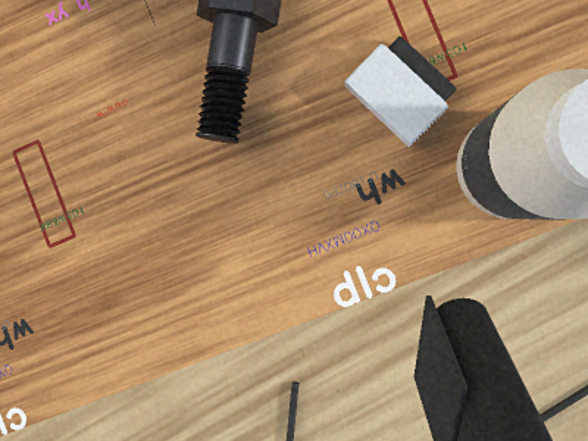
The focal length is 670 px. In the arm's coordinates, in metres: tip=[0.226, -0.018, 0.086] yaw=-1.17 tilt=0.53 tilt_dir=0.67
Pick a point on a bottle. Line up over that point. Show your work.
Bottle: at (572, 144)
Going straight down, the gripper lands at: (280, 273)
Error right in the image: about 0.088 m
Error up in the image: about 0.043 m
Image right, in the arm's axes = (cos(yaw), sin(yaw)) = (cos(-1.17), sin(-1.17)) = (0.390, -0.921)
Image up, in the arm's axes = (-sin(yaw), cos(yaw)) = (0.921, 0.390)
Move = error right * image right + error up * image up = 0.088 * (0.390, -0.921) + 0.043 * (0.921, 0.390) = (0.074, -0.064) m
Goal = tip + move = (0.226, -0.018) + (0.074, -0.064) = (0.300, -0.082) m
Distance to move = sqrt(0.074^2 + (-0.064)^2) = 0.098 m
Lined up before the move (within 0.02 m)? 0.098 >= 0.02, so no
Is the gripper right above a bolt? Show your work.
Bolt: at (232, 40)
Going straight down, the gripper lands at: (280, 273)
Error right in the image: about -0.017 m
Error up in the image: about 0.099 m
Image right, in the arm's axes = (cos(yaw), sin(yaw)) = (cos(-1.17), sin(-1.17)) = (0.390, -0.921)
Image up, in the arm's axes = (-sin(yaw), cos(yaw)) = (0.921, 0.390)
Move = error right * image right + error up * image up = -0.017 * (0.390, -0.921) + 0.099 * (0.921, 0.390) = (0.085, 0.054) m
Goal = tip + move = (0.226, -0.018) + (0.085, 0.054) = (0.311, 0.036) m
Distance to move = sqrt(0.085^2 + 0.054^2) = 0.101 m
Lined up (within 0.02 m)? 0.101 >= 0.02, so no
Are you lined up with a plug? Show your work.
Plug: at (402, 88)
Going straight down, the gripper lands at: (280, 273)
Error right in the image: about 0.053 m
Error up in the image: about 0.080 m
Image right, in the arm's axes = (cos(yaw), sin(yaw)) = (cos(-1.17), sin(-1.17)) = (0.390, -0.921)
Image up, in the arm's axes = (-sin(yaw), cos(yaw)) = (0.921, 0.390)
Move = error right * image right + error up * image up = 0.053 * (0.390, -0.921) + 0.080 * (0.921, 0.390) = (0.094, -0.018) m
Goal = tip + move = (0.226, -0.018) + (0.094, -0.018) = (0.320, -0.036) m
Distance to move = sqrt(0.094^2 + (-0.018)^2) = 0.096 m
Lined up (within 0.02 m)? 0.096 >= 0.02, so no
